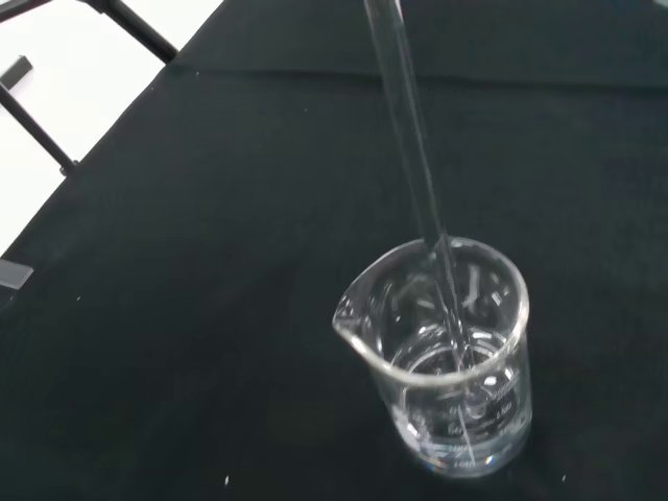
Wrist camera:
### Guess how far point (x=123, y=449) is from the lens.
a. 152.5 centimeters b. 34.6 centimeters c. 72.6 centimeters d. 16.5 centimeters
b

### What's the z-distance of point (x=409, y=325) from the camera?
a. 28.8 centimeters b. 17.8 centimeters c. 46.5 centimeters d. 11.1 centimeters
a

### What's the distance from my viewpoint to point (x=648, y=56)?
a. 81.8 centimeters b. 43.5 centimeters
b

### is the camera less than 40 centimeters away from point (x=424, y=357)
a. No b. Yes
b

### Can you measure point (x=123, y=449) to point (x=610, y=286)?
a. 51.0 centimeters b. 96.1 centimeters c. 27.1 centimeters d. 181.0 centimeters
c

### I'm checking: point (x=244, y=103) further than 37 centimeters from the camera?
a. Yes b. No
a

